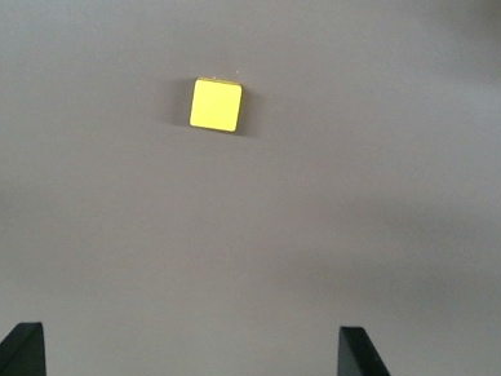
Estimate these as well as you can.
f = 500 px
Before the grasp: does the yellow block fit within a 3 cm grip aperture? No.
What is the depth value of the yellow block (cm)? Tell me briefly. The yellow block lies at roughly 54.6 cm from the camera.
